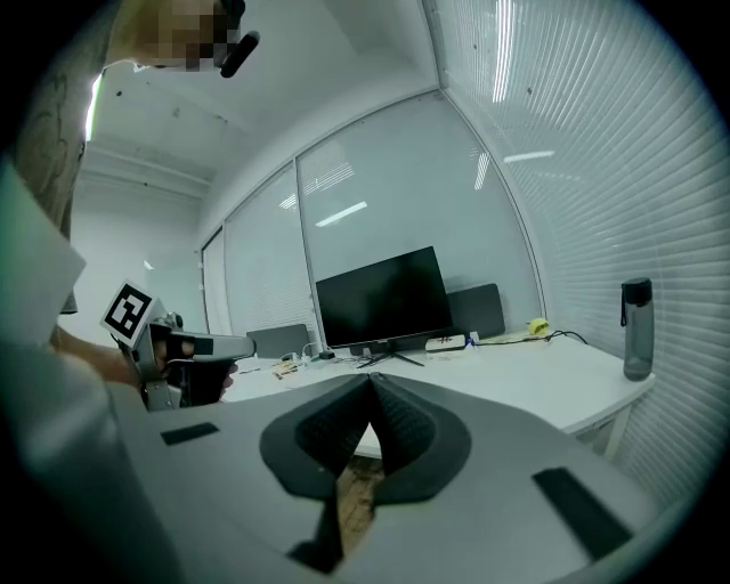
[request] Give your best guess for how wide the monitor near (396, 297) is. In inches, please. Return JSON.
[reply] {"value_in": 13.5}
